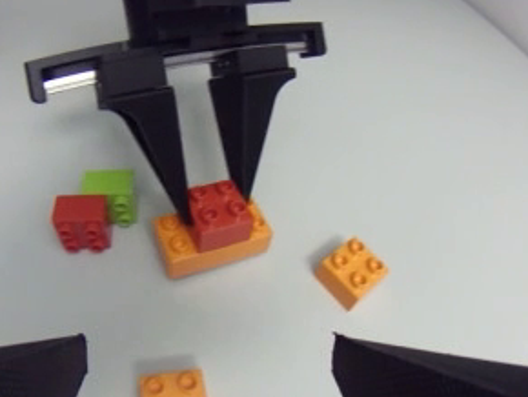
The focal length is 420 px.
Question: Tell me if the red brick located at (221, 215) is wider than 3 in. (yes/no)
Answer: No

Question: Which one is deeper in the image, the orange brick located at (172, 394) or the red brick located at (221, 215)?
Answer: red brick

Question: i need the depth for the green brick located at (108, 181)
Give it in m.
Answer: 0.24

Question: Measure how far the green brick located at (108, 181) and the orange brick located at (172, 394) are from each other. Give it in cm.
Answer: 13

